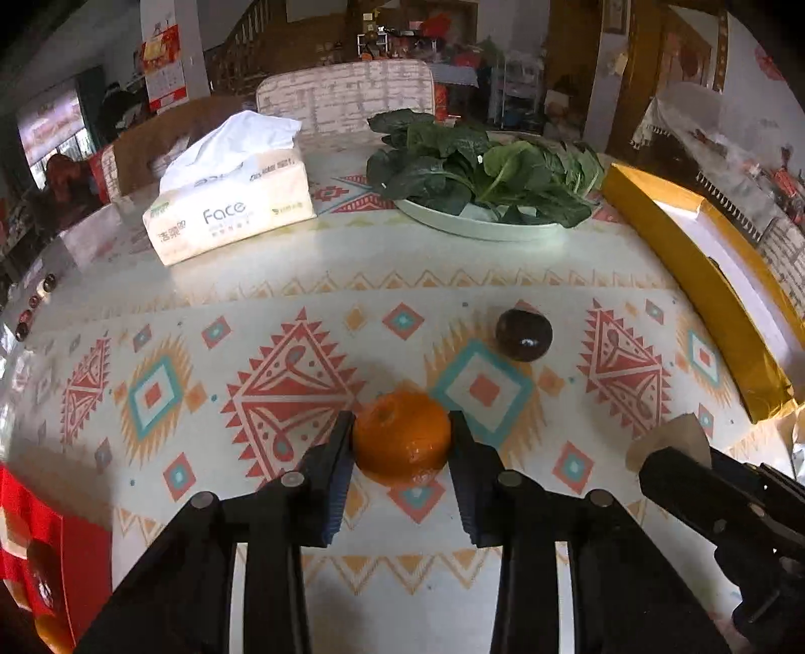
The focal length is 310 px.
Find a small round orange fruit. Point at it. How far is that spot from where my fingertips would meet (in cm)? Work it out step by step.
Where the fingertips would meet: pixel (401, 419), depth ~ 13.1 cm
Small round orange fruit: pixel (401, 434), depth ~ 9.9 cm
Forward = object depth - fingertip depth = 9.9 - 13.1 = -3.2 cm
Right of the fingertips ~ 0.0 cm
Down from the fingertips ~ -0.3 cm
Distance = sqrt(forward**2 + right**2 + down**2) = sqrt((-3.2)**2 + 0.0**2 + (-0.3)**2) = 3.2 cm
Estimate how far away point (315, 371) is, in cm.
14.8
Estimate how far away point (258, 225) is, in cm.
21.2
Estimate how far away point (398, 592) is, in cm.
8.7
